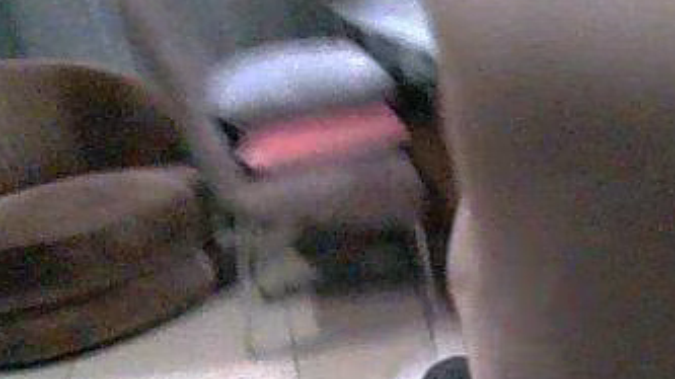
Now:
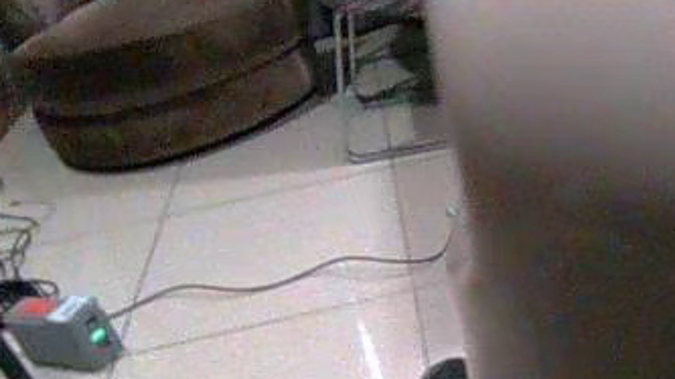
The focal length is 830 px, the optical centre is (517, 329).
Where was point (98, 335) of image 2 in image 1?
out of view
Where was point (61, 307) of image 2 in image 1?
out of view
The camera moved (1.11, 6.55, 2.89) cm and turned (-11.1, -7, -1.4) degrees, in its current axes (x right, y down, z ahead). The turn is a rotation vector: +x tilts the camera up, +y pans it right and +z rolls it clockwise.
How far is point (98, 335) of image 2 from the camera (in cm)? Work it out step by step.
Same point in image 1: out of view, so can't triangulate
Depth ≈ 126.2 cm
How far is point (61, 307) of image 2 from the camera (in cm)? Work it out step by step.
Same point in image 1: out of view, so can't triangulate
Depth ≈ 124.4 cm
